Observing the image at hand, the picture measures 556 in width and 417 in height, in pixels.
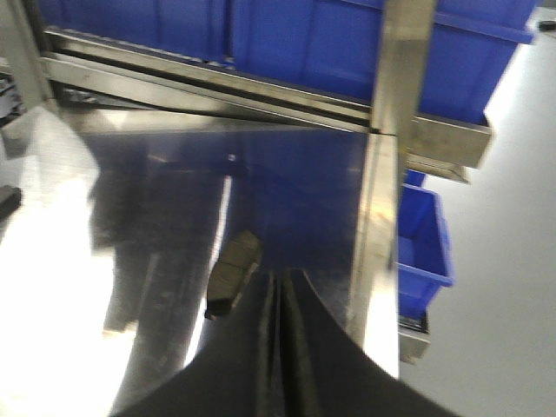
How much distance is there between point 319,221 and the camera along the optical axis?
516 millimetres

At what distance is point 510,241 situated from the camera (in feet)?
5.656

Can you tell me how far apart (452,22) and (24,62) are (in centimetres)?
68.4

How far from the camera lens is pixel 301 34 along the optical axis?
2.200 ft

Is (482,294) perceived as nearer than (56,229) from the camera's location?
No

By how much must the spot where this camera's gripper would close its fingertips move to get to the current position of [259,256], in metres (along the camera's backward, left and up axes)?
(-0.329, 0.019, -0.035)

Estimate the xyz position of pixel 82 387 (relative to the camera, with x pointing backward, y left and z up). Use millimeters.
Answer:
(-337, 151, -150)

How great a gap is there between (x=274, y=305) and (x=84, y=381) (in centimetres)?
30.7

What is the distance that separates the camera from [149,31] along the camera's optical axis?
0.816 meters

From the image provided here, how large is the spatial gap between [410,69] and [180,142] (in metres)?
0.346

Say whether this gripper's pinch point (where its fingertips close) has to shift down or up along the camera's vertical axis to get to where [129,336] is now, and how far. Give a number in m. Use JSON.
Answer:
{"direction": "down", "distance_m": 0.093}

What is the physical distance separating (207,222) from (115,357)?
0.584ft

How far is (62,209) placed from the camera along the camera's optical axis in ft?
1.673

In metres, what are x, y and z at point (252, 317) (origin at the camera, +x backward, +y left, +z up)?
(-0.068, 0.004, -0.019)

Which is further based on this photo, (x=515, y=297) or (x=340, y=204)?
(x=515, y=297)

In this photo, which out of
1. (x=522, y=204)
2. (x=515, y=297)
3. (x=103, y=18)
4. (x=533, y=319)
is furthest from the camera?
(x=522, y=204)

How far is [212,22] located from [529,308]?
4.532ft

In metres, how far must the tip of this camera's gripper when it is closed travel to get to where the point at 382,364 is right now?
0.293

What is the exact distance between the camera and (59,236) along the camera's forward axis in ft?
1.549

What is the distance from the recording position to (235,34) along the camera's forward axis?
696mm

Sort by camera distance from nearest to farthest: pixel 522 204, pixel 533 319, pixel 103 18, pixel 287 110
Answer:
pixel 287 110, pixel 103 18, pixel 533 319, pixel 522 204

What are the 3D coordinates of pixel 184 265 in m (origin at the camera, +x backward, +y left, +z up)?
(-0.442, 0.095, -0.073)

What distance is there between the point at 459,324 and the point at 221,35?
1171 mm

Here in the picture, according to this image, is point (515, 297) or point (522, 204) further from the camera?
point (522, 204)

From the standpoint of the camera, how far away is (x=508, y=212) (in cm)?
187.2

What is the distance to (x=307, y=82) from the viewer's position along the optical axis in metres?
0.717

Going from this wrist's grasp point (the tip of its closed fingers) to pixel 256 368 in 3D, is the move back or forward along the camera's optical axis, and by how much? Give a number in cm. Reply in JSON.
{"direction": "back", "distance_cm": 6.3}
